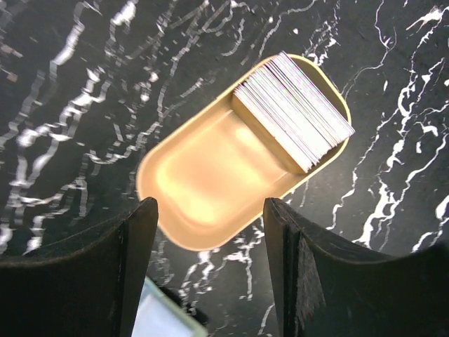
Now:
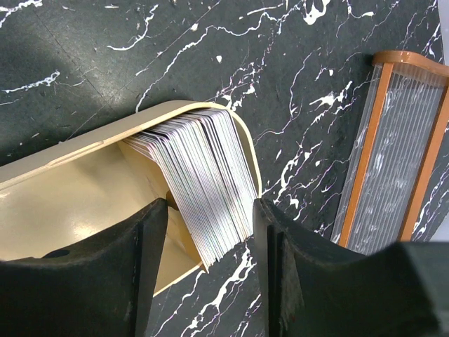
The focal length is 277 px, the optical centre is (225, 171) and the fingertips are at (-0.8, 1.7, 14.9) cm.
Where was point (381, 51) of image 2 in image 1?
out of view
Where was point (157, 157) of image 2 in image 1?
[241, 95]
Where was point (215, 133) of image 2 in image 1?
[278, 68]
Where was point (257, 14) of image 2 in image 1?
out of view
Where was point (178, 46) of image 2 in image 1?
[263, 36]
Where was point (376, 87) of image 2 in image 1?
out of view
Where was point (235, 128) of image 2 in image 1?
[293, 61]
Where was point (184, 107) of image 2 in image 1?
[260, 64]
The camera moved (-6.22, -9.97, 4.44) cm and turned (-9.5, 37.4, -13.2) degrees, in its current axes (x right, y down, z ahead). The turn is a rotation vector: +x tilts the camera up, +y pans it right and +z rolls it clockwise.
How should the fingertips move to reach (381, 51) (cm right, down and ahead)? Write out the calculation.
Same point in image 1: out of view, so can't triangulate
Depth by eye ≈ 27.7 cm
Right of the camera ≈ 15.9 cm
Down from the camera ≈ -12.1 cm
From the fingertips = (right, down, depth) - fingertips = (15.9, -12.1, 27.7) - (-0.8, 1.7, 14.9) = (16.7, -13.8, 12.8) cm
If I closed now, would that point be between the fingertips? no
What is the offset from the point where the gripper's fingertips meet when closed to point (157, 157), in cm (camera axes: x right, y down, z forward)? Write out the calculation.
Same point in image 1: (241, 95)
Lens distortion: small
Corrected for the turn = (241, 95) rotated by (9.5, -37.4, 13.2) degrees = (64, 4)
Disparity in y = 4 - 157 = -153 px
Pixels from centre = 4 - 171 = -167 px
Depth = (focal length · move down - pixels from centre · move ahead) / disparity = (277 · (-9.97) - (-167) · 4.44) / (-153) = (-2761.69 - (-741.48)) / (-153) = -2020.21 / (-153) = 13.2 cm
Right of the camera = (x - centre x) · depth / focal length = (157 - 225) · 13.2 / 277 = -3.2 cm
Down from the camera = (y - centre y) · depth / focal length = (157 - 171) · 13.2 / 277 = -0.7 cm
From the fingertips = (right, down, depth) - fingertips = (-3.2, -0.7, 13.2) - (-0.8, 1.7, 14.9) = (-2.4, -2.4, -1.7) cm
If I closed now, would that point be between the fingertips? no
